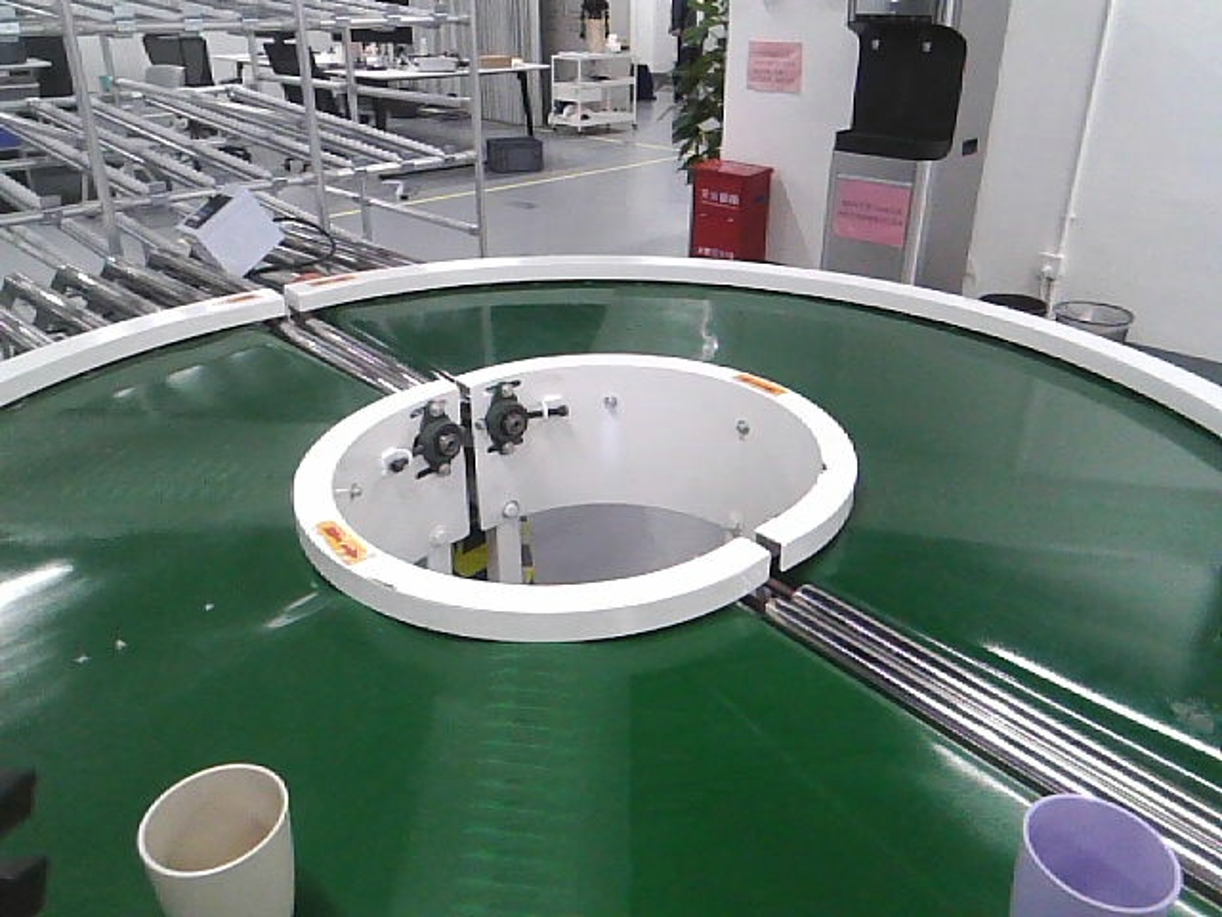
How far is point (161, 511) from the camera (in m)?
1.04
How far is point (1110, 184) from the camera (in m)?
3.23
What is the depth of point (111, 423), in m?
1.25
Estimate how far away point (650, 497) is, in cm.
141.0
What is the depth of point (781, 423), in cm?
120.7
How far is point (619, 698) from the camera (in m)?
0.77
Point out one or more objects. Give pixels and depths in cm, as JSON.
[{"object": "white power supply box", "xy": [237, 228], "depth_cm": 200.5}, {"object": "white outer conveyor rim", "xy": [705, 279], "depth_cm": 179.5}, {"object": "green circular conveyor belt", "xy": [1030, 499], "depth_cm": 108.0}]
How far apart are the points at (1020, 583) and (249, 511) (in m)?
0.81
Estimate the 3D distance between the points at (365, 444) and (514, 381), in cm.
25.7
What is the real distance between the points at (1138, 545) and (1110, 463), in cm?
18.1
